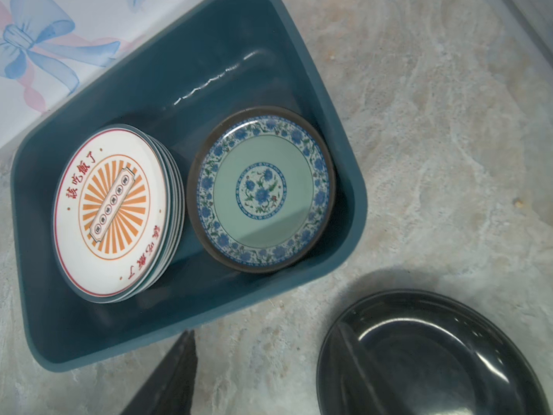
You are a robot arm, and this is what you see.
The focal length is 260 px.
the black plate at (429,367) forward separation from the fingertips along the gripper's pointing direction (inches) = 2.6
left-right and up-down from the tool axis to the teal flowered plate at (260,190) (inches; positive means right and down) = (-0.1, +0.9)
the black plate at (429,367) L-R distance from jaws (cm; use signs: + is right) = +13.1
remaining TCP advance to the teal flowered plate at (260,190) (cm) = 17.5
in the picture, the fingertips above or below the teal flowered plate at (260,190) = below
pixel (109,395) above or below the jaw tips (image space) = below
